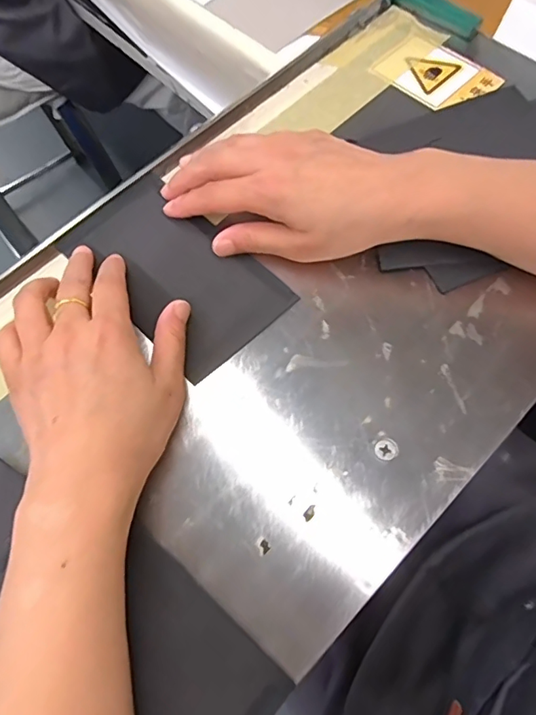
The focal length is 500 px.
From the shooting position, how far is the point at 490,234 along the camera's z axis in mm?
287

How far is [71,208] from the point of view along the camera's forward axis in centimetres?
161.8

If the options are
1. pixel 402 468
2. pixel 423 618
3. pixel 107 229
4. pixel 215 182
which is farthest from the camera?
pixel 423 618

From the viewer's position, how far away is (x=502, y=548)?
0.455 metres

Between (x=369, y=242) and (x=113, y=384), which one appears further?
(x=369, y=242)

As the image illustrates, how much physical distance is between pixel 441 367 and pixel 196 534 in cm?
16.7

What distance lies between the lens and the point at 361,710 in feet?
1.330

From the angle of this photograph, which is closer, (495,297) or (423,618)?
(495,297)

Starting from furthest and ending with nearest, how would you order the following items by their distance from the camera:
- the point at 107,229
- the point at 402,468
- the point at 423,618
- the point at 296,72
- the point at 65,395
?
the point at 423,618 > the point at 296,72 > the point at 107,229 > the point at 402,468 > the point at 65,395

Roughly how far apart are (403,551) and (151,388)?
6.07 inches

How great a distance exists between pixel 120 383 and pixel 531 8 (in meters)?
0.694

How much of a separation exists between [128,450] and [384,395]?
14.4 cm

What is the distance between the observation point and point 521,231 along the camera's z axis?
0.282 metres

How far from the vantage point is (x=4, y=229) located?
129.3cm

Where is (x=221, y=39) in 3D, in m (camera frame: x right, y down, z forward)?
(-0.058, -0.396, 0.624)

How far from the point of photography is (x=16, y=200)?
1520mm

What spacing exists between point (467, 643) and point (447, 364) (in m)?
0.283

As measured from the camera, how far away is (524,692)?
318 mm

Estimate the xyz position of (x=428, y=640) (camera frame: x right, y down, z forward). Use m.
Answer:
(0.138, 0.242, 0.429)

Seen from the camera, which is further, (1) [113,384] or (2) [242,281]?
(2) [242,281]

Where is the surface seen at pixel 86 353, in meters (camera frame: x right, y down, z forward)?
(-0.092, -0.002, 0.254)

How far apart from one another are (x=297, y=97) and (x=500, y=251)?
19.9cm

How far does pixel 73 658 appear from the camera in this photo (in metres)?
0.198
